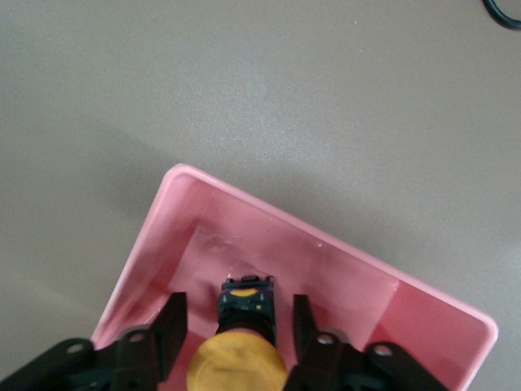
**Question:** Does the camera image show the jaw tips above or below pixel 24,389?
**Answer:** Above.

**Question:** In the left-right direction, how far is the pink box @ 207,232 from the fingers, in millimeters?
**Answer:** 23 mm to the left.

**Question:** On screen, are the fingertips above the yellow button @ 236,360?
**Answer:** Yes.

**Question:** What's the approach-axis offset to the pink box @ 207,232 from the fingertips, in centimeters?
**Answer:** 3.4 cm.

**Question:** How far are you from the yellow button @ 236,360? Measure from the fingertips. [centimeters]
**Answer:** 5.0 cm.

